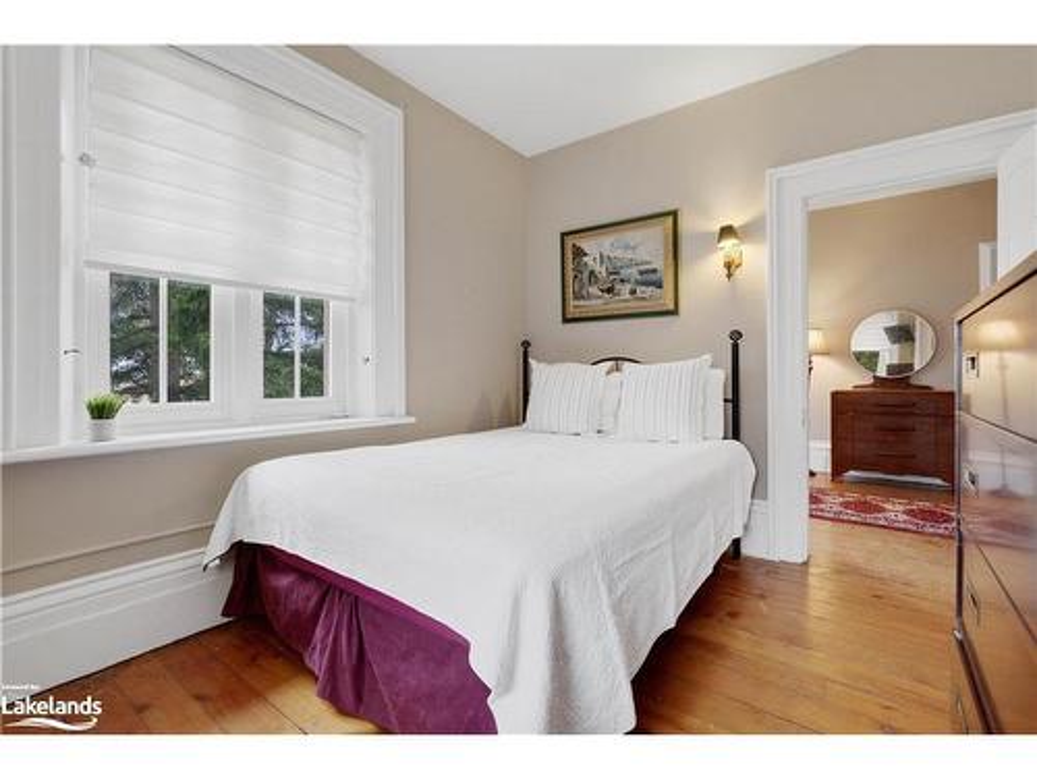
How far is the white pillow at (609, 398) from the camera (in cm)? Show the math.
Edge pixels: (615, 370), (605, 434)
Actual span ≈ 37.3 cm
Span in pixels = √((615 - 605)² + (434 - 370)²) = 65 px
Focal length ≈ 480 px
Distance from the camera = focal length · actual span / span in pixels = 480 · 37.3 / 65 = 275.4 cm
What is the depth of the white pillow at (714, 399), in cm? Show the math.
Edge pixels: (716, 367), (714, 439)
Actual span ≈ 38.8 cm
Span in pixels = √((716 - 714)² + (439 - 367)²) = 72 px
Distance from the camera = focal length · actual span / span in pixels = 480 · 38.8 / 72 = 258.7 cm
